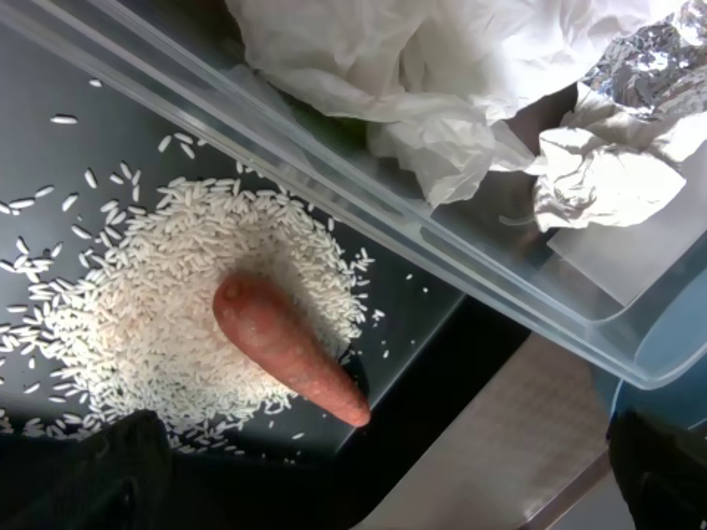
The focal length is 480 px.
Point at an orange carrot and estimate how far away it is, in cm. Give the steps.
Pixel: (286, 349)
Edge pixels: (271, 375), (313, 334)
Size in pixels = sqrt((313 - 271)^2 + (375 - 334)^2) = 59 px
Actual size: about 2.4 cm
Distance from the camera = focal length * actual size / size in pixels = 480 * 2.4 / 59 = 19.5 cm
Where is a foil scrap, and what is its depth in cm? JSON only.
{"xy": [669, 52], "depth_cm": 14.8}
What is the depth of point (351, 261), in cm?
22.0
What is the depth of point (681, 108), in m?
0.151
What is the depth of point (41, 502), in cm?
6.3
